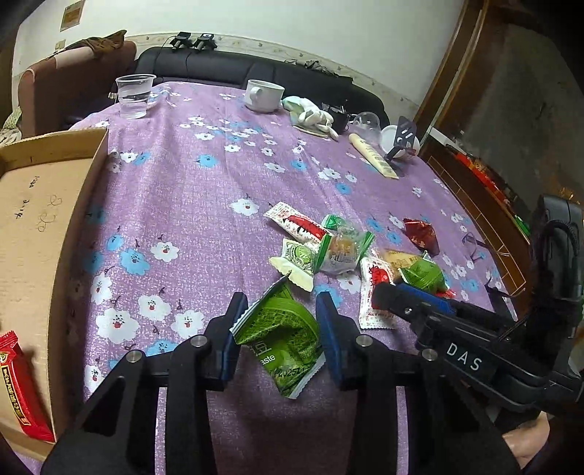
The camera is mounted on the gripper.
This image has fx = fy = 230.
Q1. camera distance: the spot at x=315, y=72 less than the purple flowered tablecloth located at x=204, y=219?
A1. nope

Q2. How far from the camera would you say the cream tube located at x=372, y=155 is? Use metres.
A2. roughly 0.409 metres

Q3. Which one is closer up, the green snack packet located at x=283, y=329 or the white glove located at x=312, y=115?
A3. the green snack packet

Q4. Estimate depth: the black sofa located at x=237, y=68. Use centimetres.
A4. roughly 107.7 centimetres

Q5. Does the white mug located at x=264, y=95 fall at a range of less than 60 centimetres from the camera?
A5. yep

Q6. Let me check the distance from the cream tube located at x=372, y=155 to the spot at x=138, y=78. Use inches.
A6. roughly 19.1 inches

